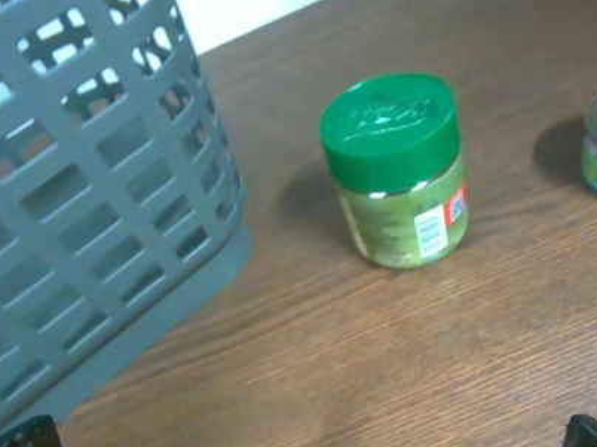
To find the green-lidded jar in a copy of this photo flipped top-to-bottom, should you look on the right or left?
Right

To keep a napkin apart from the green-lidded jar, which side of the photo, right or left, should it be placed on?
Left

